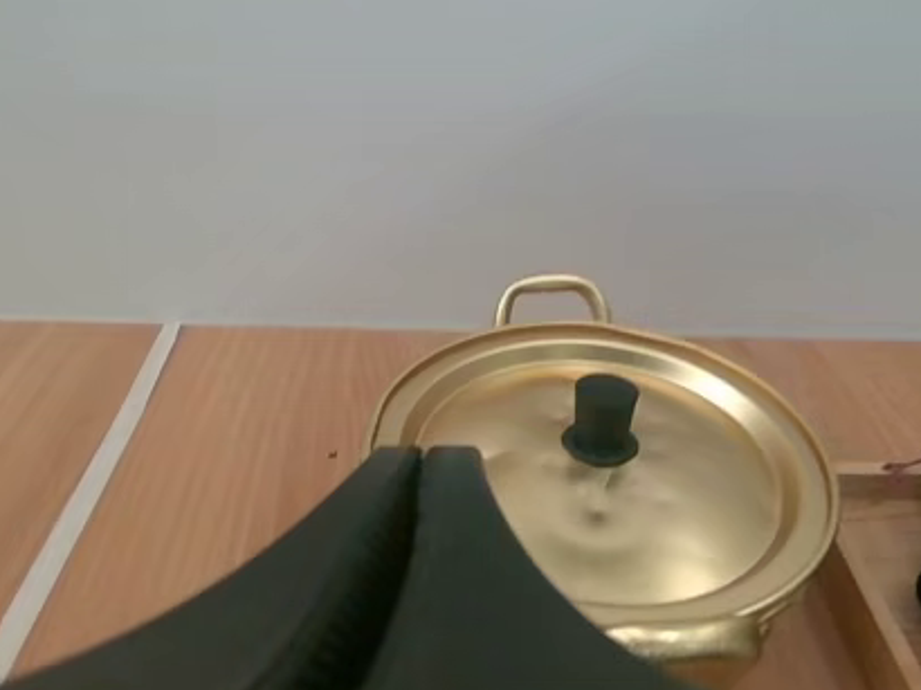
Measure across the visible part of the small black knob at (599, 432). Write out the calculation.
Real size: about 3.2 cm
Edge pixels: (599, 374), (599, 466)
Size in pixels = 466 - 374 = 92 px
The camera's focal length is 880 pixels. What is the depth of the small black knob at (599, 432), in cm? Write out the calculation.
Distance from the camera = focal length * real size / size in pixels = 880 * 3.2 / 92 = 30.6 cm
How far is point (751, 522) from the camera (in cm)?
29.0
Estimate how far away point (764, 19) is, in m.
0.447
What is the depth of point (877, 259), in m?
0.519
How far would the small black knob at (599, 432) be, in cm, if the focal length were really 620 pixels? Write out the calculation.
Distance from the camera = focal length * real size / size in pixels = 620 * 3.2 / 92 = 21.6 cm
